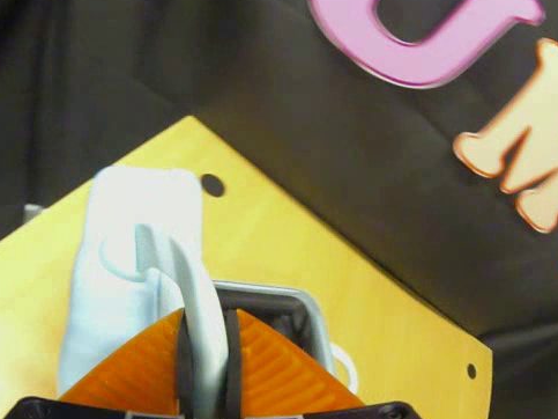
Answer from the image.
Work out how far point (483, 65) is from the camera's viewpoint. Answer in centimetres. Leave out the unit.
48.4
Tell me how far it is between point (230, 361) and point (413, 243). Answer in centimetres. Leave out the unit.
68.3
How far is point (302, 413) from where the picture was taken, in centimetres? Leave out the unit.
8.3
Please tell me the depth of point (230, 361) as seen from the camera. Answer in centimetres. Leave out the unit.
10.7
